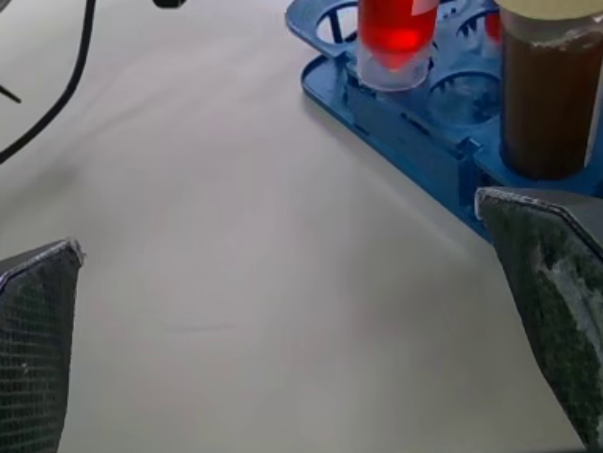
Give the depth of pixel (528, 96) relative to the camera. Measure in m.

0.187m

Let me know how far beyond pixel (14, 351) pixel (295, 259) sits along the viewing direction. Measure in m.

0.182m

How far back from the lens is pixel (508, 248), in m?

0.101m

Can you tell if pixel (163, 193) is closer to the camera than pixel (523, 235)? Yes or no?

no

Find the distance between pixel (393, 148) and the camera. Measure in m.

0.267m

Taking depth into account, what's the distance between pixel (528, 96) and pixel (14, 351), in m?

0.161m

